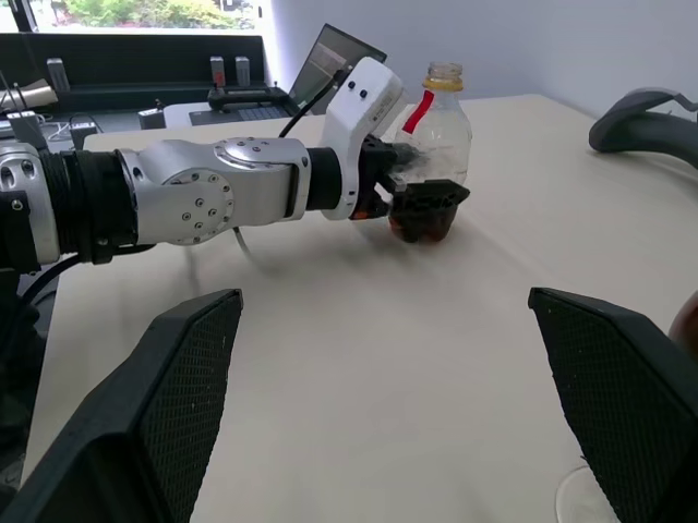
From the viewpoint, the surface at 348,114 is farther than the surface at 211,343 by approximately 23.0 centimetres.
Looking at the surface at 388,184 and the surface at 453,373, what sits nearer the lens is the surface at 453,373.
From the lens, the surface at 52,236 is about 24.1 centimetres away.
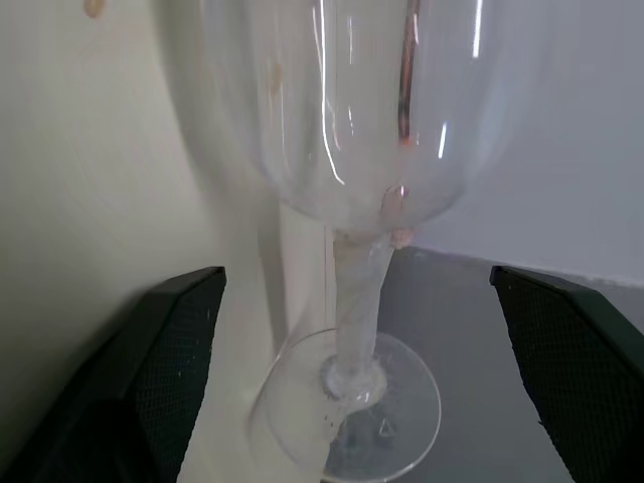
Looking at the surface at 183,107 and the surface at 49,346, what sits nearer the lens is the surface at 49,346.
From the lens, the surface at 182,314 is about 7.3 centimetres away.
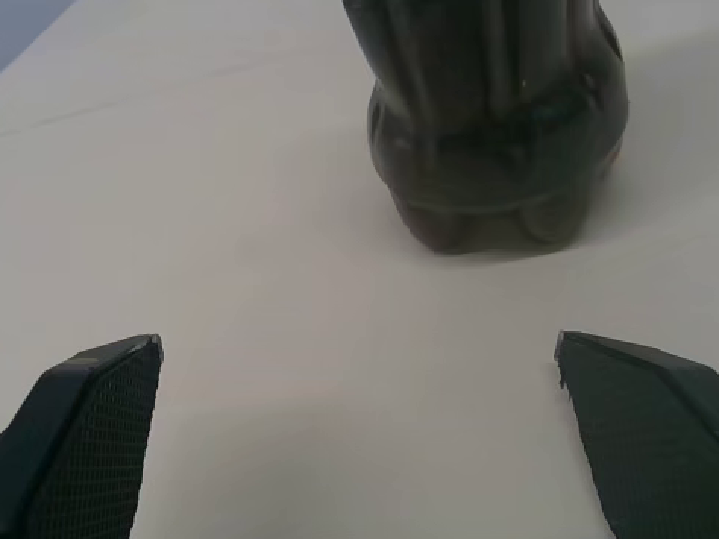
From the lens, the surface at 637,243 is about 14.1 centimetres away.
